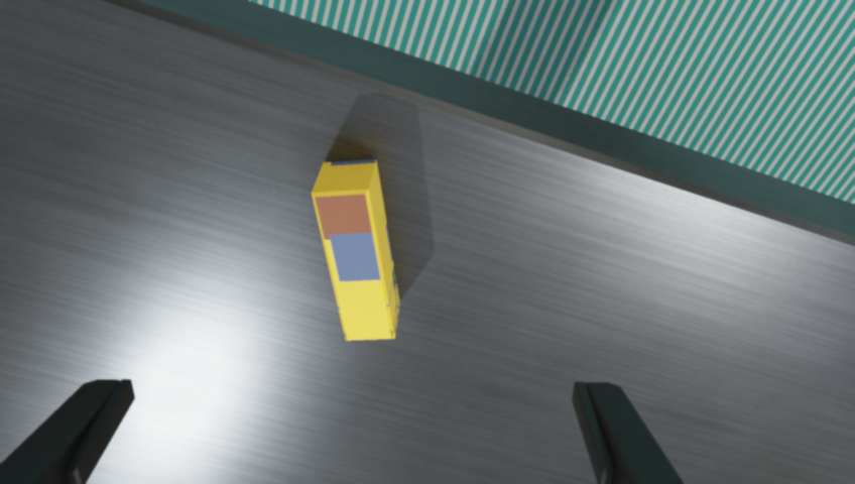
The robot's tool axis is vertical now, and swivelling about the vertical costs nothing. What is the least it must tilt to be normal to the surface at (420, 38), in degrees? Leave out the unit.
0
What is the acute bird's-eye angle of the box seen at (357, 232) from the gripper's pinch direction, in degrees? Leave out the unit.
83
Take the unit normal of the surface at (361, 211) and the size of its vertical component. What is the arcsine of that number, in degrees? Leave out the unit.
90
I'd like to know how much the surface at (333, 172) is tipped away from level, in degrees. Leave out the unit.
90
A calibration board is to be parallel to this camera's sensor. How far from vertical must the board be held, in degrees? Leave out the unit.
55
